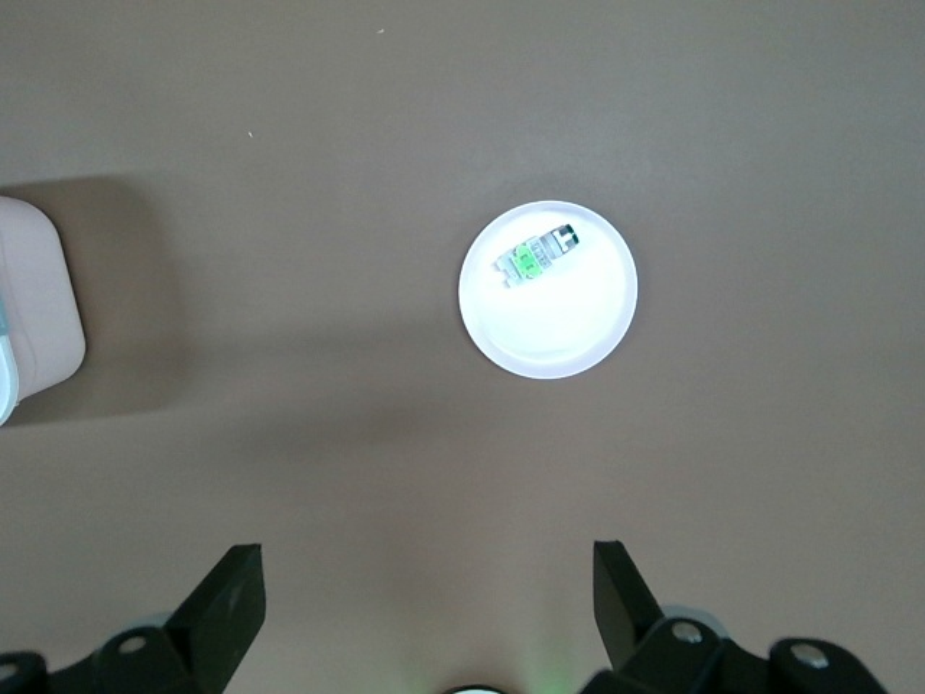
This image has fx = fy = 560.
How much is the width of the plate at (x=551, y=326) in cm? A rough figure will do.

18 centimeters

